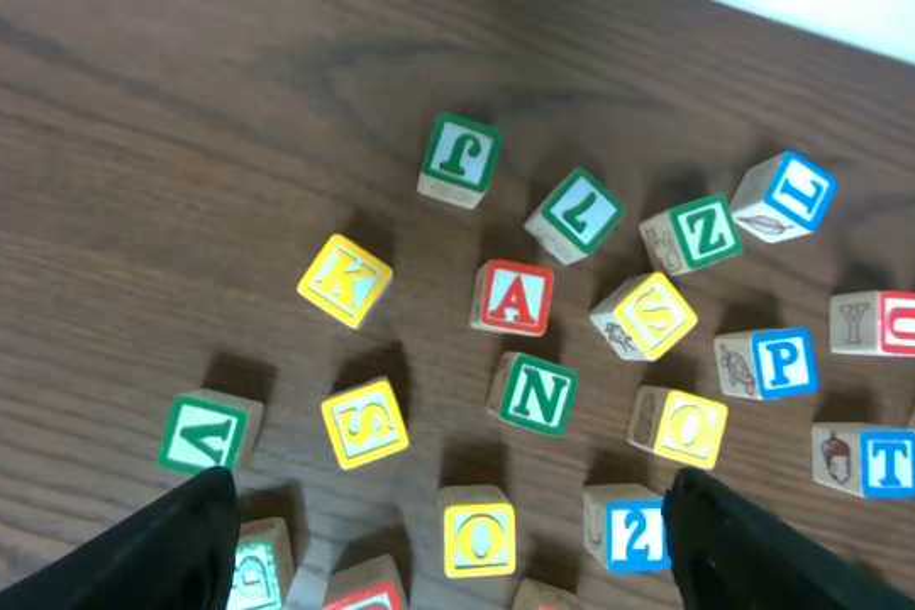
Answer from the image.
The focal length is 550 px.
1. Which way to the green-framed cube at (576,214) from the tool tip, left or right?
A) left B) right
B) right
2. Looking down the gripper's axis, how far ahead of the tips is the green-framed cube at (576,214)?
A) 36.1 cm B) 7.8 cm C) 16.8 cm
C) 16.8 cm
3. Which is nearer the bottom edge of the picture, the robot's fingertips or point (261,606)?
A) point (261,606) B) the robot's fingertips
A) point (261,606)
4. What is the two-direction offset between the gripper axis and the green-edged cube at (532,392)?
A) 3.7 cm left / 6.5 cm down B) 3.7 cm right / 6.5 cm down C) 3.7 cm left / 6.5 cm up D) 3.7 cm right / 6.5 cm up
B) 3.7 cm right / 6.5 cm down
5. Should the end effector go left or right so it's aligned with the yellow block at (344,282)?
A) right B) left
B) left
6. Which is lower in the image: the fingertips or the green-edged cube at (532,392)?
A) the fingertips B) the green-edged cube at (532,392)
A) the fingertips
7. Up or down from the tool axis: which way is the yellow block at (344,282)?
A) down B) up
A) down
